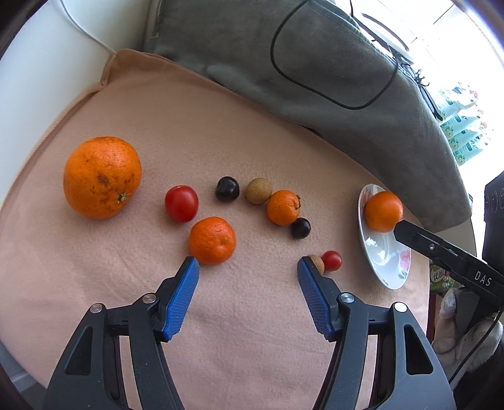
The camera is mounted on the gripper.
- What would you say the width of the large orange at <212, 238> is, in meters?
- 0.040 m.
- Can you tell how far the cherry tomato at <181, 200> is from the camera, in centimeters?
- 15.6 cm.
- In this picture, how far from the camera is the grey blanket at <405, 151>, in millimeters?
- 235 mm.
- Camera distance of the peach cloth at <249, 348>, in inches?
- 5.8 in.
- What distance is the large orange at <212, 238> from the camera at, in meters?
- 0.150 m.
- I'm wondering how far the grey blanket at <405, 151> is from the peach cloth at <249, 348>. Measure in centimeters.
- 35.6 cm.
